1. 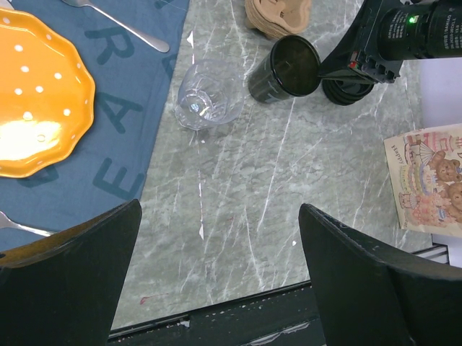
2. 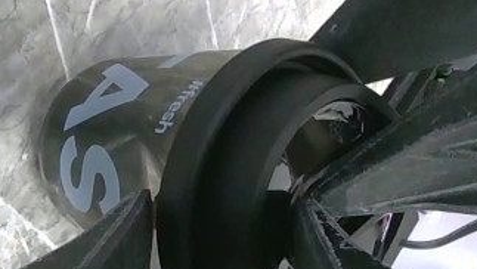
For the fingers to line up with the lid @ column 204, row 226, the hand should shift 0.4 centimetres left.
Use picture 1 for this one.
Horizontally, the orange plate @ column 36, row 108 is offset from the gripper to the left.
